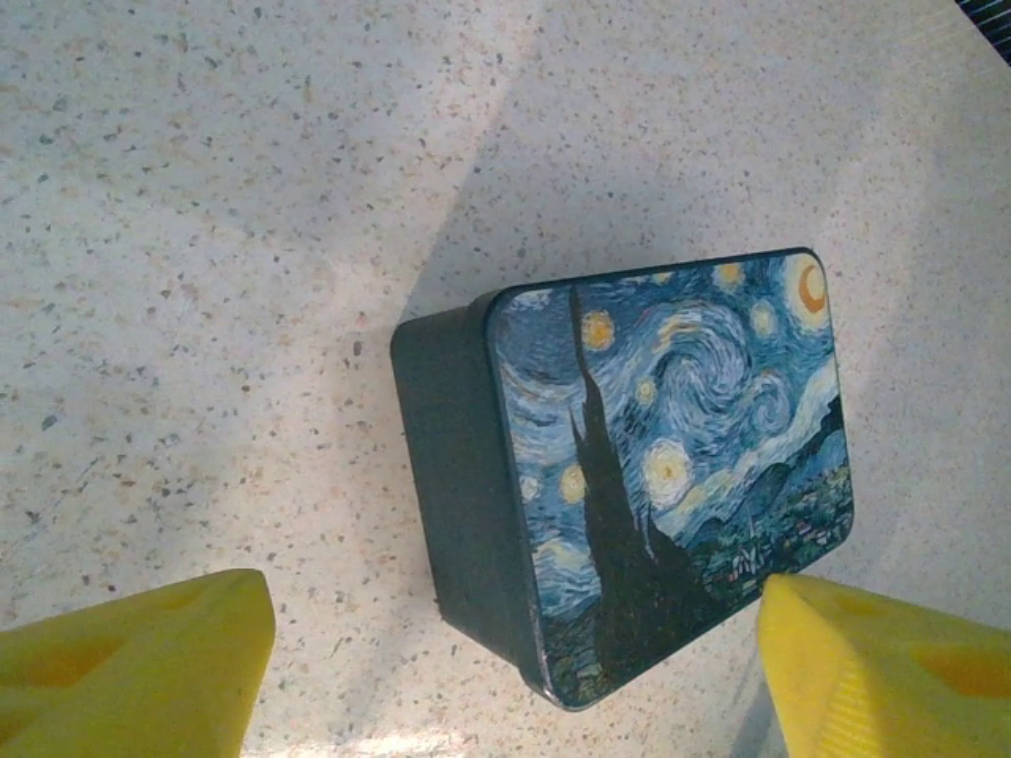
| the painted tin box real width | 126 mm |
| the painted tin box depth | 196 mm |
